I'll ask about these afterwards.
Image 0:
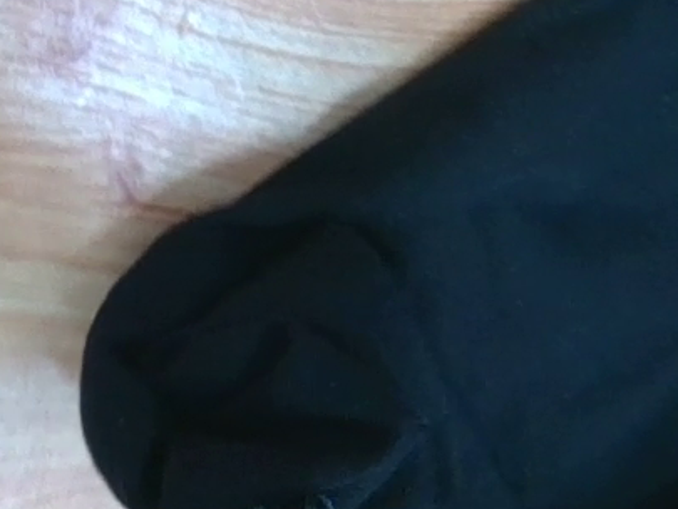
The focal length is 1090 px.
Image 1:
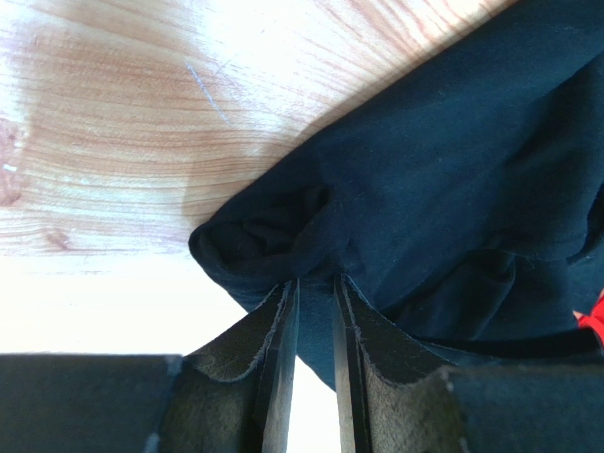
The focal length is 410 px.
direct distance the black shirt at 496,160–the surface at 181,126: 13.5 centimetres
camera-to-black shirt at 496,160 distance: 17.8 centimetres
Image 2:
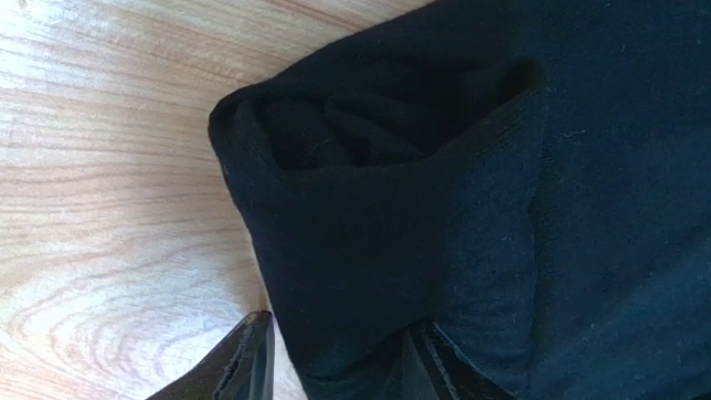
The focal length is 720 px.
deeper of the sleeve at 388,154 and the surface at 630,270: the surface at 630,270
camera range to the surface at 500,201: 13.0 centimetres
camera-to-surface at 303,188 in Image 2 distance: 11.9 centimetres
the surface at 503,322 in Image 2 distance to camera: 14.9 centimetres
